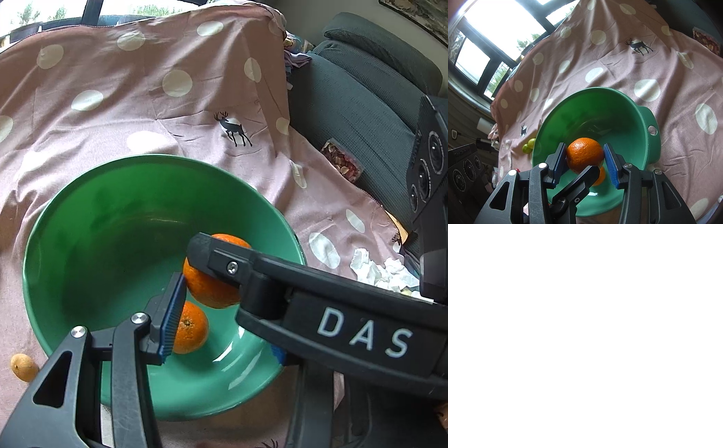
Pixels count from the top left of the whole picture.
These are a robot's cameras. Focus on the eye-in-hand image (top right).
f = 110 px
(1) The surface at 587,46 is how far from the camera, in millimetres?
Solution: 372 millimetres
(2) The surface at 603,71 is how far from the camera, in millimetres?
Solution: 298 millimetres
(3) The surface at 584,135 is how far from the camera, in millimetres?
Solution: 237 millimetres
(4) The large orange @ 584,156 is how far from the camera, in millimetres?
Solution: 103 millimetres
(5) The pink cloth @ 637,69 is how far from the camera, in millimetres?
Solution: 242 millimetres
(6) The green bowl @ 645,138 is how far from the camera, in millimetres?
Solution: 98 millimetres
